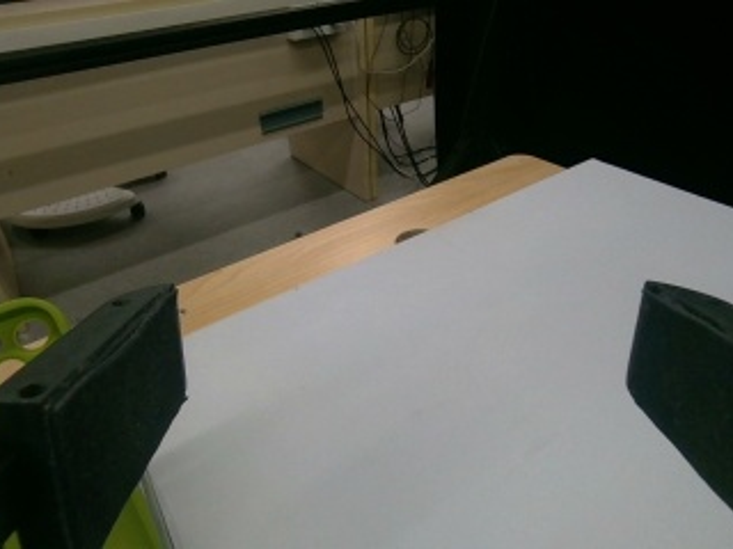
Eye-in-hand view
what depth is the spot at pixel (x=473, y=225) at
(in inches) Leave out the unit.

18.8

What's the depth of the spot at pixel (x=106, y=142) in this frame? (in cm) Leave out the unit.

122.0

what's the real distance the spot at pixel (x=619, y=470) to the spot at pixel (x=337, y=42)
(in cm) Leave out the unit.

140.9

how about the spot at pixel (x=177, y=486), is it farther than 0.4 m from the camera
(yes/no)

No.

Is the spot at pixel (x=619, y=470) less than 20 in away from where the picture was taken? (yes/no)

Yes.

